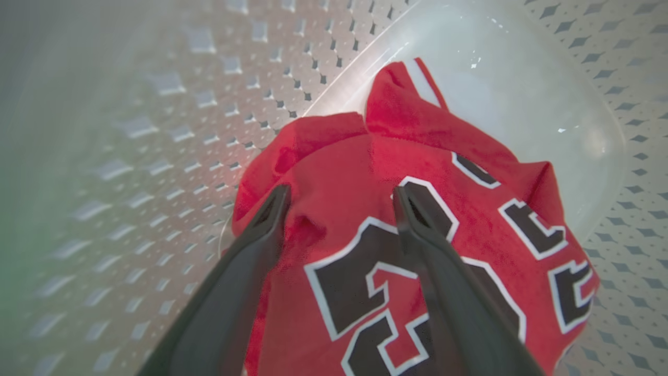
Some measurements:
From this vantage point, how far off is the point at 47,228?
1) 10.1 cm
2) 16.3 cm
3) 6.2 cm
3
